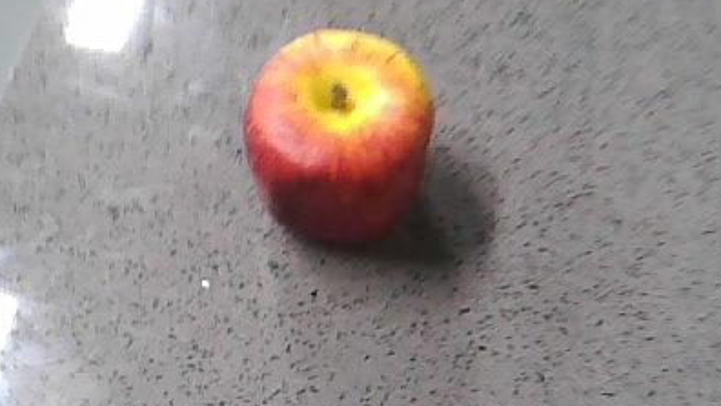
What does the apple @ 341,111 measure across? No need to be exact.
64 millimeters

